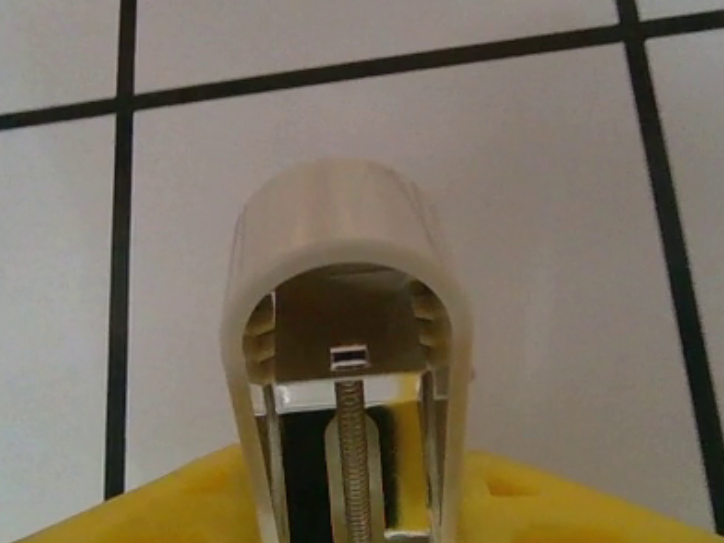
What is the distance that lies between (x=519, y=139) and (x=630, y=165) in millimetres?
20

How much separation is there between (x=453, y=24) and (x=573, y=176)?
0.038 meters

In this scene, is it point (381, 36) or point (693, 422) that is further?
point (381, 36)

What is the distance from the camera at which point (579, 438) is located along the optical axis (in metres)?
0.119

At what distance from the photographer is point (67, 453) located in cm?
13.3

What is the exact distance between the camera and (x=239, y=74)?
14.4 cm

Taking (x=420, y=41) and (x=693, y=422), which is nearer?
(x=693, y=422)

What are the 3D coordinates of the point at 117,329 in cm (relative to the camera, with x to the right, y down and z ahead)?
(-4.6, 1.1, 13.6)

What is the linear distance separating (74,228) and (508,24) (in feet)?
0.306

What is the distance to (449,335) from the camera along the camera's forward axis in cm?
6.5

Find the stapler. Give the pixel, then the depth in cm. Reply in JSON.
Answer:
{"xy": [342, 235], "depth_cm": 5.9}

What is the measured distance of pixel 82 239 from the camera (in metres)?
0.141

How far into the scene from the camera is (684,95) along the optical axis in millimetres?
128

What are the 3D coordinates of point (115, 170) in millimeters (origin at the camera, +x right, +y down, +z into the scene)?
(-49, -20, 143)

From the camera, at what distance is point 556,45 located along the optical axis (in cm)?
13.4

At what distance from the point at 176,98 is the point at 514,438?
0.299 feet

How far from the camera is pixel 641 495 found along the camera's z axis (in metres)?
0.116
